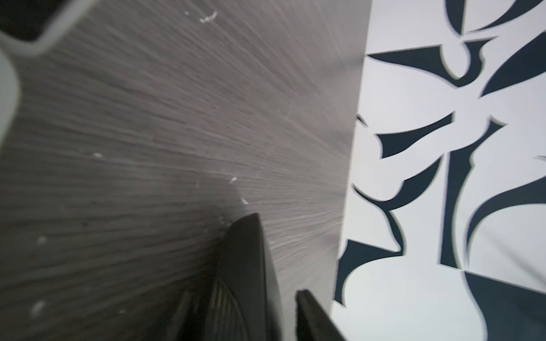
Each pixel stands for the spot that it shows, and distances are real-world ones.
### I'd like to know the distance between pixel column 69, row 148 and pixel column 309, row 250. Round it.
10 inches

### Which sits closer to the camera, pixel column 69, row 148 or pixel column 145, row 157, in this frame?
Pixel column 69, row 148

### Which of pixel column 422, row 232 or pixel column 309, row 250 is the shorter distance from the camera?
Pixel column 309, row 250

### From the camera, how far is pixel column 505, row 154? Round it.
16 inches

### How far is pixel column 189, row 153 from where the picture was taken? Round it.
4 inches

### Pixel column 422, row 232 and pixel column 70, row 254: distance? Round it.
19 inches

### How far is pixel column 189, row 153 away from pixel column 505, row 154? Round it.
19 inches

